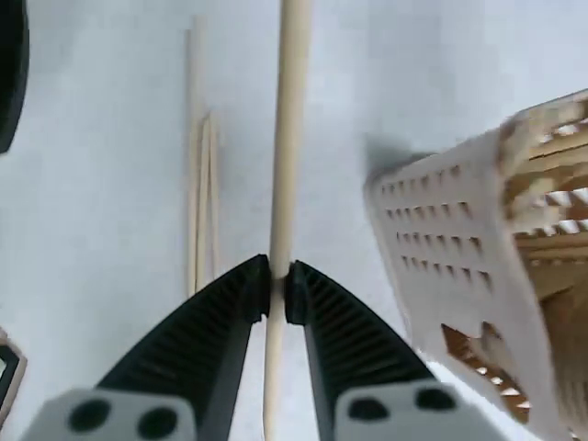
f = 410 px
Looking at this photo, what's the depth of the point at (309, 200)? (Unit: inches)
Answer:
Roughly 11.6 inches from the viewpoint.
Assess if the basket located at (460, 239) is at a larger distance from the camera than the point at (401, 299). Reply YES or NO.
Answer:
NO
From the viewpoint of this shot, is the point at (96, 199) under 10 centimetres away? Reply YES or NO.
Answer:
NO
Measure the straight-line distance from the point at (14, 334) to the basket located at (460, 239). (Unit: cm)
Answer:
Close to 27.5 centimetres.
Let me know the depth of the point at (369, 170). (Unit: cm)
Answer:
I'd estimate 30.2 centimetres.
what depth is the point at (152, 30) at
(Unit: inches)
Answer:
Depth: 11.1 inches.
